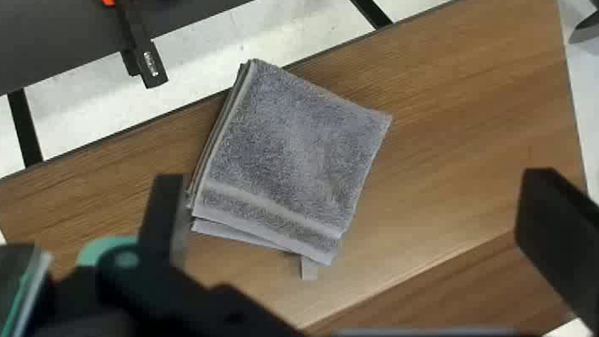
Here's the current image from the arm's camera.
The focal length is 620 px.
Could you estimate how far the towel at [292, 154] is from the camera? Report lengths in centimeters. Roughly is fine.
65

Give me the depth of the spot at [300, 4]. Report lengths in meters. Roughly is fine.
1.33

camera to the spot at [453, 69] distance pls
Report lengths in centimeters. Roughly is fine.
70

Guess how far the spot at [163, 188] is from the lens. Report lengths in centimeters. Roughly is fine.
14

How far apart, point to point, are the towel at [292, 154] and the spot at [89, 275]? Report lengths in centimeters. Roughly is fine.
53

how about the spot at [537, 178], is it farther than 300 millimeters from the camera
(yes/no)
no

